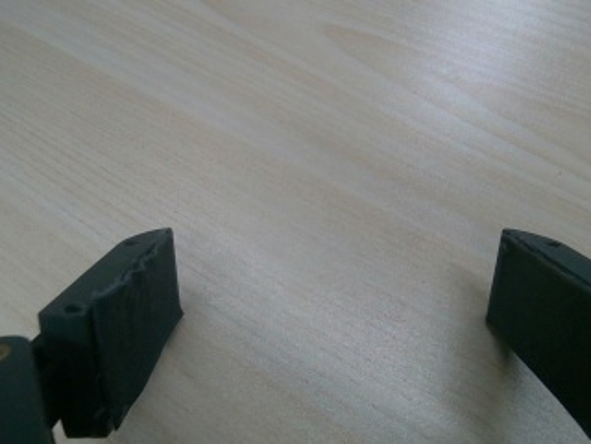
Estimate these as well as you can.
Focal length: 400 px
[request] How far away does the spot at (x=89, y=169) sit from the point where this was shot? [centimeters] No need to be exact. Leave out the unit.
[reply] 13
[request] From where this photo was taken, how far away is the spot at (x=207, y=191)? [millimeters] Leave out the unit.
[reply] 122
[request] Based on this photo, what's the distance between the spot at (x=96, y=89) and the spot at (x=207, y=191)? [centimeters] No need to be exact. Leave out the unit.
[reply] 6
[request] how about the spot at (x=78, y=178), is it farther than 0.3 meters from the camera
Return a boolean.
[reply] false
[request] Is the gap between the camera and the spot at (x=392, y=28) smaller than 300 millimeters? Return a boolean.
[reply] true
